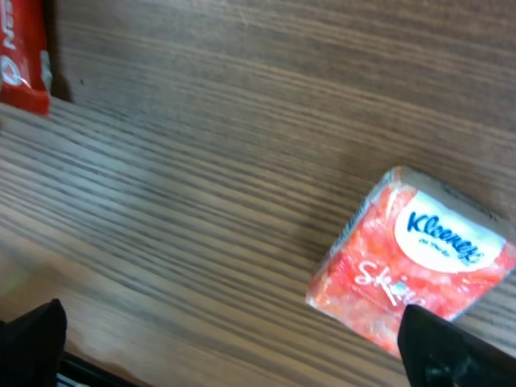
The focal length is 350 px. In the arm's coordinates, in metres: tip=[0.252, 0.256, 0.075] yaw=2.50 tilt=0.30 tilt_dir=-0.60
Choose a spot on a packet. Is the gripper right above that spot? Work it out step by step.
Packet: at (425, 251)
Going straight down, the gripper lands at: (286, 192)
Offset right in the picture ≈ 0.059 m
Offset up in the picture ≈ -0.004 m
Picture right, in the arm's axes = (cos(yaw), sin(yaw)) = (cos(2.50), sin(2.50)) = (-0.801, 0.598)
Picture up, in the arm's axes = (-sin(yaw), cos(yaw)) = (-0.598, -0.801)
Move = offset right × picture right + offset up × picture up = 0.059 × (-0.801, 0.598) + (-0.004) × (-0.598, -0.801) = (-0.045, 0.038) m
Target = tip + move = (0.252, 0.256) + (-0.045, 0.038) = (0.207, 0.294) m
Distance to move = √((-0.045)² + 0.038²) = 0.059 m
Lined up (within 0.02 m)? 0.059 ≥ 0.02, so no
